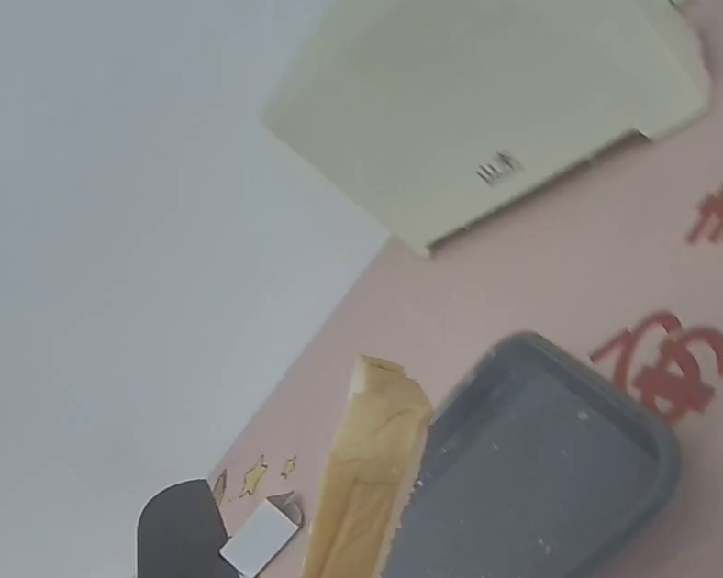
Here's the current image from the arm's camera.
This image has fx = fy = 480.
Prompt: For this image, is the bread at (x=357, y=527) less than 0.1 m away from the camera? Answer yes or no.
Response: Yes.

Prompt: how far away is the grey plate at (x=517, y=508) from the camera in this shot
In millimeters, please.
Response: About 146 mm.

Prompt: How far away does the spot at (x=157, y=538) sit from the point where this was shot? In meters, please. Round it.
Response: About 0.24 m.

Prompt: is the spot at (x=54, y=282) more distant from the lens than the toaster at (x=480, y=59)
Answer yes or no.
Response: Yes.

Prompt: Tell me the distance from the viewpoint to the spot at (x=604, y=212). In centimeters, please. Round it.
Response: About 22 cm.

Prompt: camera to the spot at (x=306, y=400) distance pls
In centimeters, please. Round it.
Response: About 38 cm.

